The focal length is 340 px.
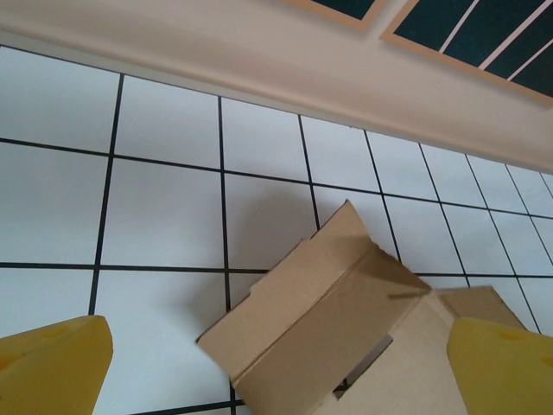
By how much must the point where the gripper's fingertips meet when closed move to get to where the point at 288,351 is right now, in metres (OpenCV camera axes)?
(0.008, 0.063, 0.141)

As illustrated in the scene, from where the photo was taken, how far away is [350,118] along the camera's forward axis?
45.9cm

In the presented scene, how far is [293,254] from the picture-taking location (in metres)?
0.238

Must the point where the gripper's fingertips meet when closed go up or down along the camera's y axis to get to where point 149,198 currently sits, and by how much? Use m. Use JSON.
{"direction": "up", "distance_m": 0.044}

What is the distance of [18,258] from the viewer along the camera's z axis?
234 mm

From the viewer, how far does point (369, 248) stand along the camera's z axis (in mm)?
264

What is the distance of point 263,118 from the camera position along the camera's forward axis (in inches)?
15.43

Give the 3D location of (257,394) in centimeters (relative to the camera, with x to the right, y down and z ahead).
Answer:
(-1.2, 12.4, 22.8)

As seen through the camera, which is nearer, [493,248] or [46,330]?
[46,330]

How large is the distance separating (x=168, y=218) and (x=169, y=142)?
8.0 cm

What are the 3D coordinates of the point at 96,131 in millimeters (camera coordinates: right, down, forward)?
(-157, -68, 299)

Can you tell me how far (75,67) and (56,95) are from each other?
41mm

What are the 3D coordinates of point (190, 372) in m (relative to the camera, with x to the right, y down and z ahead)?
(-0.061, 0.118, 0.246)

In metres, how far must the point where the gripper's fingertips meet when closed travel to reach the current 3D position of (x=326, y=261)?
0.160

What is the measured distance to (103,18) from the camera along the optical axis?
0.322 m

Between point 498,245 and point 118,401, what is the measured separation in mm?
484

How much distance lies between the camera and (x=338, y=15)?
0.346 metres

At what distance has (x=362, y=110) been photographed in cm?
46.4

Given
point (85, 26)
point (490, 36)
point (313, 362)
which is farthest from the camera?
point (490, 36)

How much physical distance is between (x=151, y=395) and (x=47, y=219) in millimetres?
148

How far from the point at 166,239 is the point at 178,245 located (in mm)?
11

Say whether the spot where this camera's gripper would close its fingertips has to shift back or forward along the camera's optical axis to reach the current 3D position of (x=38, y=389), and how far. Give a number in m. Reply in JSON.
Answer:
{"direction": "back", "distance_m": 0.026}

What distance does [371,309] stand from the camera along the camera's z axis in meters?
0.244

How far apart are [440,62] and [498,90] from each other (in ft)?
0.388

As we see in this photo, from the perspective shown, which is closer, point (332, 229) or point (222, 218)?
point (332, 229)

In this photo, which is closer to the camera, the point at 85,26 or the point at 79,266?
the point at 79,266

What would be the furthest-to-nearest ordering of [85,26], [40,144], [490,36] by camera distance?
[490,36] → [85,26] → [40,144]
